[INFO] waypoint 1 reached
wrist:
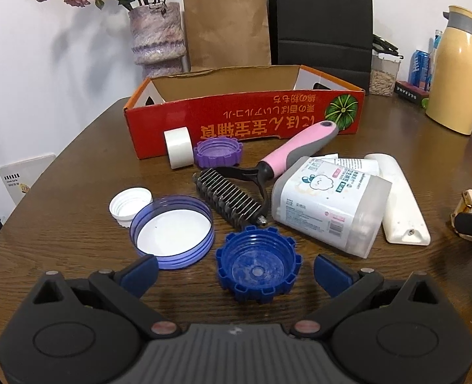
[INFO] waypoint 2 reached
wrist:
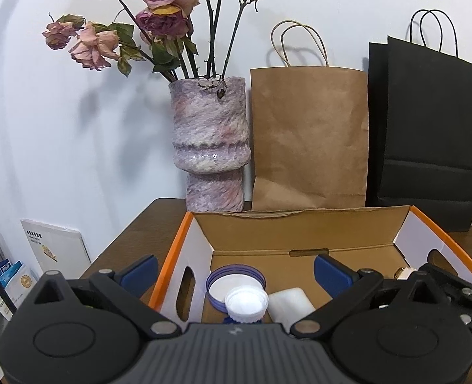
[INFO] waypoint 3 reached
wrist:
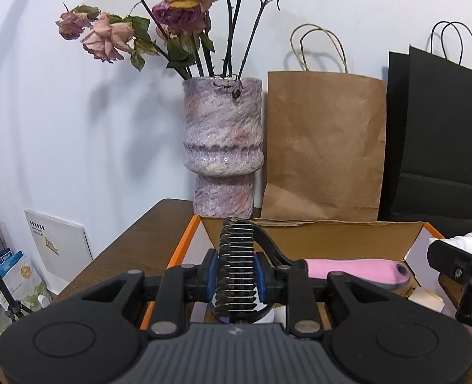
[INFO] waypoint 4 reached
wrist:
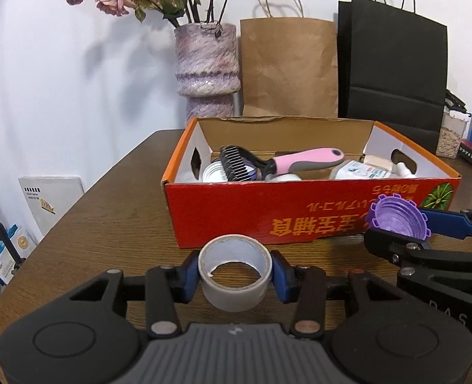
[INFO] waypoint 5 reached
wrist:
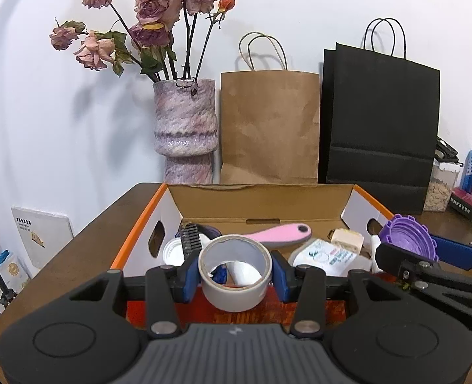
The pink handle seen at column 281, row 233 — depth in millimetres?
Roughly 302mm.
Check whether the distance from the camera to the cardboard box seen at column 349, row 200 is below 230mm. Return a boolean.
false
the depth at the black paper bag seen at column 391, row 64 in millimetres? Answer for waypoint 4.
370mm, roughly.
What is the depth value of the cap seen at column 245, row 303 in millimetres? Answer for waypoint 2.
Maybe 210mm.
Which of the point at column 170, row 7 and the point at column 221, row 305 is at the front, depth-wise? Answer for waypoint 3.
The nearer one is the point at column 221, row 305.
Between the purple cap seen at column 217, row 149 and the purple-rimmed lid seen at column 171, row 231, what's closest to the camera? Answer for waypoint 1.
Closer: the purple-rimmed lid
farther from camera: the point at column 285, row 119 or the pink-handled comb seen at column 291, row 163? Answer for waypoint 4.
Farther: the point at column 285, row 119
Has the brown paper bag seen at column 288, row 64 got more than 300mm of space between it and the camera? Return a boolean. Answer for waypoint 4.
true
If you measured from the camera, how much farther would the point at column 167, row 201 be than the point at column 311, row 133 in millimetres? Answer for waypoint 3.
134mm farther.
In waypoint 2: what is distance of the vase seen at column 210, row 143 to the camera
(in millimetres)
About 357mm.
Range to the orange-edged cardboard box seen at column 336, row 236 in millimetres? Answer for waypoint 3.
Around 295mm.
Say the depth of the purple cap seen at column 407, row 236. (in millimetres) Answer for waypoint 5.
I'd estimate 157mm.
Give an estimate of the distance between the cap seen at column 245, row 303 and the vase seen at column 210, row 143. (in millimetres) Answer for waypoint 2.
I get 232mm.
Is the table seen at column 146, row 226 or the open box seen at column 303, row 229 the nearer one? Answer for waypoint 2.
The open box is nearer.
